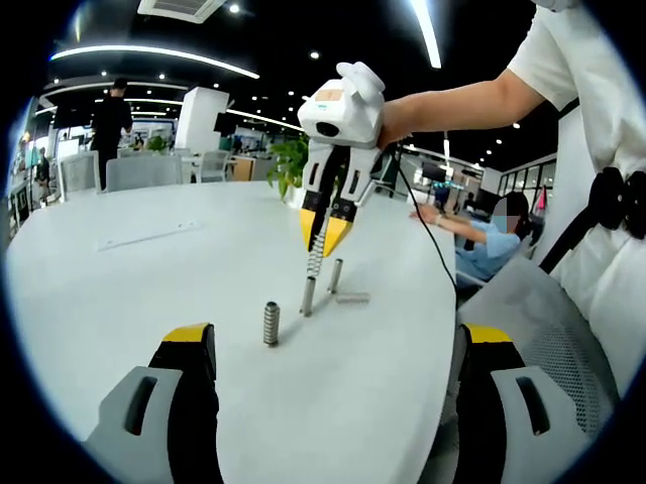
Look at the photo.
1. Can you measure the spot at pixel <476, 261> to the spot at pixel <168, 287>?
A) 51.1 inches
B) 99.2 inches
A)
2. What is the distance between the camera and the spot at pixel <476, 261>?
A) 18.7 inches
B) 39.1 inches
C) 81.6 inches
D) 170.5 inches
B)
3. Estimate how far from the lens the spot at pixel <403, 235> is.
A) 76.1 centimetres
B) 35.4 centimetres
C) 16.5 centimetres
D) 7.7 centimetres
A)
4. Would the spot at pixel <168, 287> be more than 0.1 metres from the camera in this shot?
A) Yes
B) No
A)
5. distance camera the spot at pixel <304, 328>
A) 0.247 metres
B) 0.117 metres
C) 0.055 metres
A)
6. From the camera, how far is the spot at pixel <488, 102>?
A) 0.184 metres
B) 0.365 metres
A)
